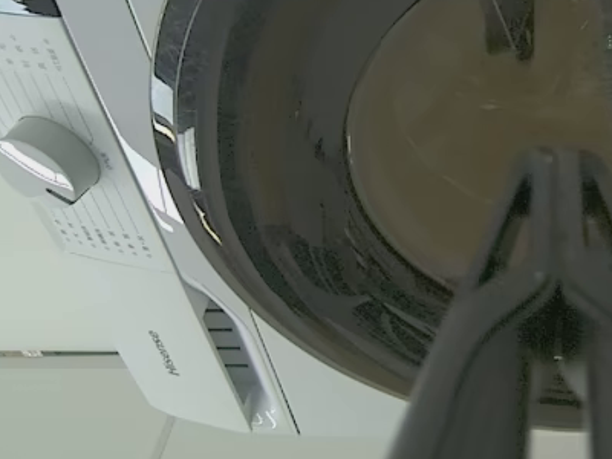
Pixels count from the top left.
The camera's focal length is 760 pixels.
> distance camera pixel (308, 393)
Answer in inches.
25.3in
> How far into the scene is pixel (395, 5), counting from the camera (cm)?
34.1cm
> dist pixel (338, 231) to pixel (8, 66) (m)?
0.217m
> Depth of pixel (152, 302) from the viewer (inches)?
24.7in
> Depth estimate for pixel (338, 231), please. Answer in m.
0.464m
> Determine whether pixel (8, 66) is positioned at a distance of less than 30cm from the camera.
no
